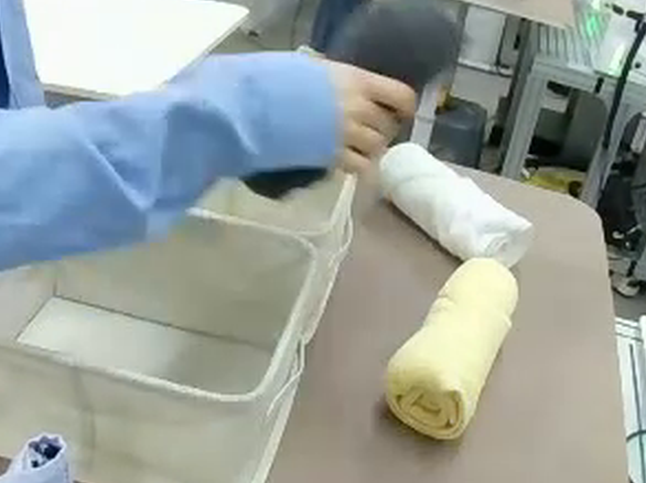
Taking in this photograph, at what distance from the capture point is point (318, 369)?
775mm

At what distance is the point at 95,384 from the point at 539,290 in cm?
59.9

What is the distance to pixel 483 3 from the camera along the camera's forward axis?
6.991 ft

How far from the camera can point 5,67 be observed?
674 millimetres

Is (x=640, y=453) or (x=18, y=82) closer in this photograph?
(x=18, y=82)

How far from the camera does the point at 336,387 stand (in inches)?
29.72

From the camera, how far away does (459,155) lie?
2892 millimetres

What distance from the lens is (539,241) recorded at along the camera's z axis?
3.451ft

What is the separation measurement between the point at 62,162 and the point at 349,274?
492 mm

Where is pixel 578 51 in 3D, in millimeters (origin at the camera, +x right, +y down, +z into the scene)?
(808, -612, 2405)

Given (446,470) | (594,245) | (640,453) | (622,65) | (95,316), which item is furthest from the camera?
(622,65)

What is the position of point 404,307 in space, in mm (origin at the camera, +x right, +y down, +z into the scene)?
(91, 72, 880)

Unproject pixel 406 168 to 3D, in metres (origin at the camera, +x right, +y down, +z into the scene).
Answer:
(0.107, -0.094, 1.013)

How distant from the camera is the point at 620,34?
2.596 m

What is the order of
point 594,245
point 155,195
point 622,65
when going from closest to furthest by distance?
point 155,195
point 594,245
point 622,65

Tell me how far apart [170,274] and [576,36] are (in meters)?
2.146

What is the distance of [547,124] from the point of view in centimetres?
334.4

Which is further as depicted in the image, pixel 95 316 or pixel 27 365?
pixel 95 316

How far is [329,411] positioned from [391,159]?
1.353ft

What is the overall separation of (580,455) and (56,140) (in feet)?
1.830

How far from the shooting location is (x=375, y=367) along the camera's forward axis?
2.586 ft

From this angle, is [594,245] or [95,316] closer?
[95,316]

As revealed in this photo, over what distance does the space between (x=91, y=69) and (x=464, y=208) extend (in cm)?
73.5
